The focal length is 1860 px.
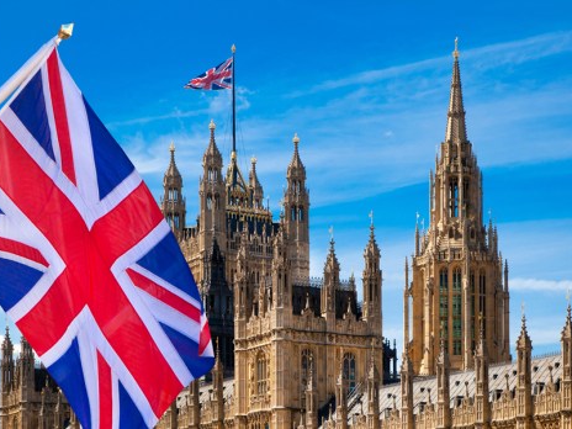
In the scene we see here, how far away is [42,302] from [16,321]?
1.66ft

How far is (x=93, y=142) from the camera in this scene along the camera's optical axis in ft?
99.2

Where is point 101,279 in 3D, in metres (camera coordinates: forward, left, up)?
(30.16, 2.98, -1.05)

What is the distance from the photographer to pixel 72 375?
3012 cm

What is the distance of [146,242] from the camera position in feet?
99.9

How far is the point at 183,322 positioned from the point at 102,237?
2043mm

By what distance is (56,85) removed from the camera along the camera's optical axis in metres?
29.8

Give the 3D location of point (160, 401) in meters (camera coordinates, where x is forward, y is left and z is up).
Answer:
(30.67, 2.06, -3.07)

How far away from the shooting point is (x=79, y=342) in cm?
3025

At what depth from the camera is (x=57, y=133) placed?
30.1 meters

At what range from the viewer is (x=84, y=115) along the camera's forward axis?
98.4ft

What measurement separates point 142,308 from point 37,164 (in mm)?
2896

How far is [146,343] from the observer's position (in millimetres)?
30726

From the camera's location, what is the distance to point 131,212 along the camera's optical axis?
30.5m

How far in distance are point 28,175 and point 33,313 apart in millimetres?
2223

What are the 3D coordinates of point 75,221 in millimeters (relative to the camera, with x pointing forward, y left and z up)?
(30154, 3395, -110)

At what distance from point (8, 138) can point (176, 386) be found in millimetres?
4904

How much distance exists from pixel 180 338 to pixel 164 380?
0.75m
